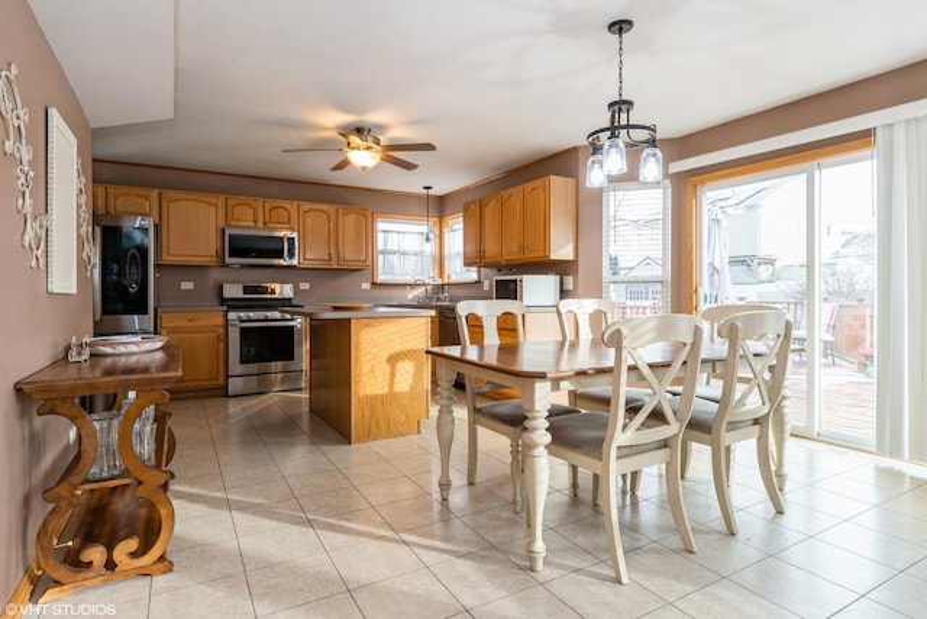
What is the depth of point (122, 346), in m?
2.356
